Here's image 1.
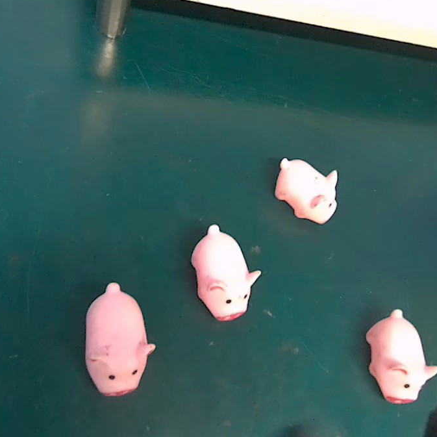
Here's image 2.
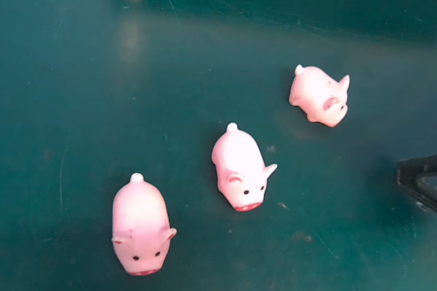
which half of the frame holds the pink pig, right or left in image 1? Left.
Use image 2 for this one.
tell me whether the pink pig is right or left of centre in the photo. Left.
